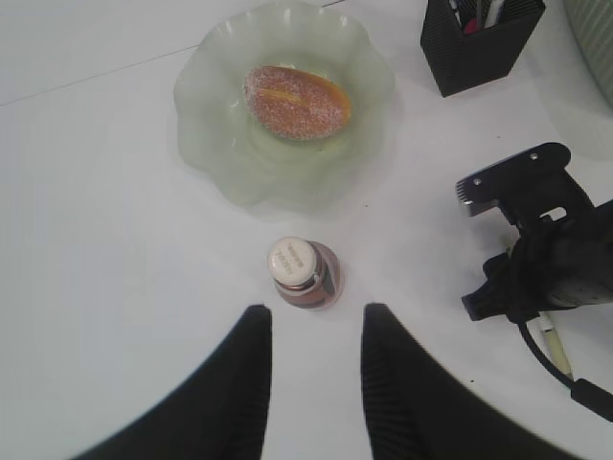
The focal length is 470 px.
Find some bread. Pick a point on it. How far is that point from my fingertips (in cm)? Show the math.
Where the fingertips would meet: at (315, 338), depth ≈ 12.0 cm
Bread: at (299, 104), depth ≈ 45.0 cm
Forward = object depth − fingertip depth = 45.0 − 12.0 = 33.0 cm
Right of the fingertips ≈ -1.0 cm
Down from the fingertips ≈ -13.6 cm
Straight-line distance = √(forward² + right² + down²) = √(33.0² + (-1.0)² + (-13.6)²) = 35.7 cm
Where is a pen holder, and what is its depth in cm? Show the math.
Position in the image: (465, 61)
Edge pixels: (422, 48), (522, 48)
Apparent size = 522 − 422 = 100 px
True size ≈ 10.0 cm
Distance from the camera = focal length × true size / apparent size = 470 × 10.0 / 100 = 47.0 cm
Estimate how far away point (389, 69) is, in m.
0.460
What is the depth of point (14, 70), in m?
0.572
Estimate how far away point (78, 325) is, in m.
0.489
